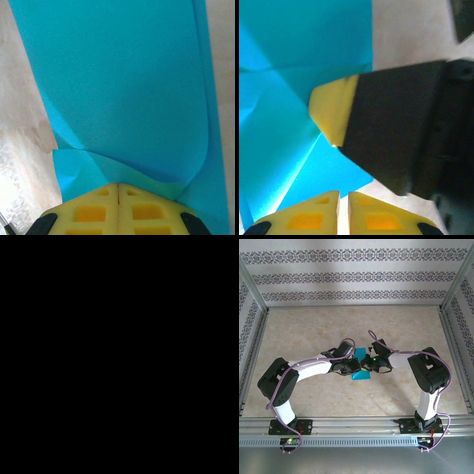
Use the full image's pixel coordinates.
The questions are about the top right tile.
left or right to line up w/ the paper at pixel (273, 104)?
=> left
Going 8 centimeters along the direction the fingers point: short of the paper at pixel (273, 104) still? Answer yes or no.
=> No
